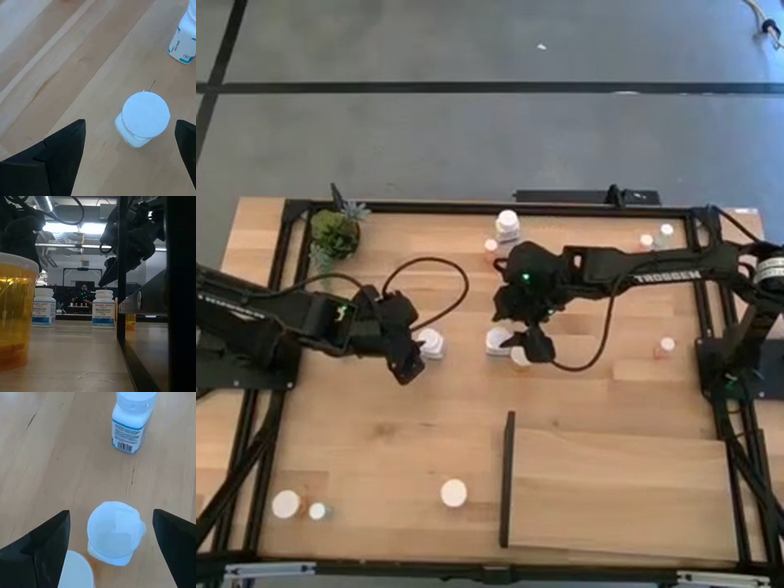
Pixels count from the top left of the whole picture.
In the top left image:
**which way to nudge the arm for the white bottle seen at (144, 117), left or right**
I'd say right.

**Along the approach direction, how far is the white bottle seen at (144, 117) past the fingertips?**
Looks like 0.035 m.

